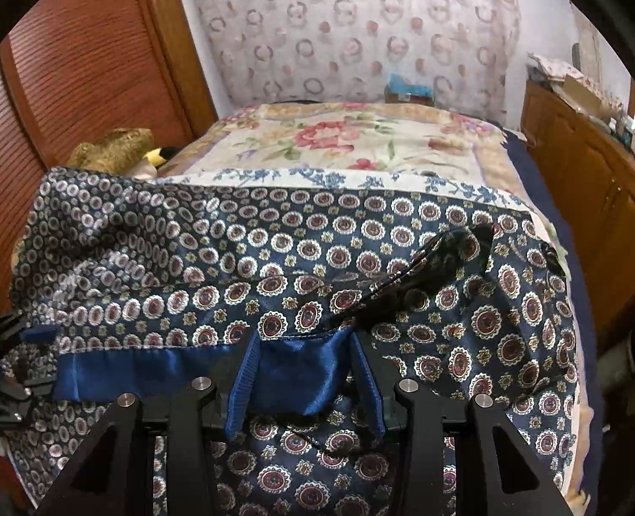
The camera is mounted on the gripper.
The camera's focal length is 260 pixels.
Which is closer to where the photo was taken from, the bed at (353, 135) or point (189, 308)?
Point (189, 308) is in front.
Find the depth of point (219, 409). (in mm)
It's 64 millimetres away.
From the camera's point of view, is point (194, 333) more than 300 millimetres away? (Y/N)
N
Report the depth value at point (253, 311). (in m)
0.135 metres, roughly.
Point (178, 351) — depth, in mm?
The camera is 132 millimetres from point (178, 351).
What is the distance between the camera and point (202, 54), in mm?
About 1451 millimetres.
